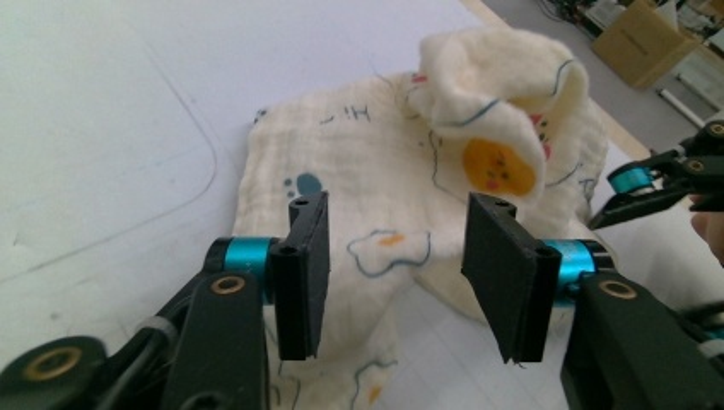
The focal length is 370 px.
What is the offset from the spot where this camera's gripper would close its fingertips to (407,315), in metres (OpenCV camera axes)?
(0.010, 0.041, 0.050)

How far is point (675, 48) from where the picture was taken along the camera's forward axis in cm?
223.7

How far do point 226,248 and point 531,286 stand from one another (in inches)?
2.45

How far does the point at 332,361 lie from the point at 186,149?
4.38 inches

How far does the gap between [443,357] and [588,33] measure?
135.71 inches

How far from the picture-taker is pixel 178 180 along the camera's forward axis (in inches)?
6.19

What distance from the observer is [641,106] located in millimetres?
2391

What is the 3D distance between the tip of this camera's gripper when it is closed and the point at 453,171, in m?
0.075

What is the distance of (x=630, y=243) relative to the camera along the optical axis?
0.262 m

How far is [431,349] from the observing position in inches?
6.24

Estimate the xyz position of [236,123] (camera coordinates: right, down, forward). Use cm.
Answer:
(-6.3, -4.1, 18.6)

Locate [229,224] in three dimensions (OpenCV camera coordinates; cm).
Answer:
(-5.5, 0.8, 15.4)

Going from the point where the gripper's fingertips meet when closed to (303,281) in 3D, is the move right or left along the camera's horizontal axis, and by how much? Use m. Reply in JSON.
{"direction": "left", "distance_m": 0.021}

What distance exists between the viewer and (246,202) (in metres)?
0.155

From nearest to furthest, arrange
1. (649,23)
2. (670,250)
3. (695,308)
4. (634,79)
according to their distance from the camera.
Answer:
(695,308)
(670,250)
(649,23)
(634,79)

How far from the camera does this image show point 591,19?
9.027ft

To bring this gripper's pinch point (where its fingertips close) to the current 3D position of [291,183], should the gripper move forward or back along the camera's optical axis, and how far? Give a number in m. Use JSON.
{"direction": "forward", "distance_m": 0.051}

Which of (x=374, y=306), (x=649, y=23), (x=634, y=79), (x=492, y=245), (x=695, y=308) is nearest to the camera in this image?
(x=492, y=245)

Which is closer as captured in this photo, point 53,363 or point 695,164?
point 53,363

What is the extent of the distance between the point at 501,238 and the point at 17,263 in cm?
14.8

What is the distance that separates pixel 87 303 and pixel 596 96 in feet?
8.701

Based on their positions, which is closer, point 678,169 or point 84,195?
point 84,195

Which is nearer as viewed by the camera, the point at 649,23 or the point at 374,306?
the point at 374,306

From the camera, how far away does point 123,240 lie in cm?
13.6

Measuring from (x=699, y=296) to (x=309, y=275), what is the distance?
1.020ft

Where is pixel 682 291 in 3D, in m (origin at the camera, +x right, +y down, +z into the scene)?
(0.221, 0.060, 0.254)

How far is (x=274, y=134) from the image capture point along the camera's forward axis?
0.581 ft
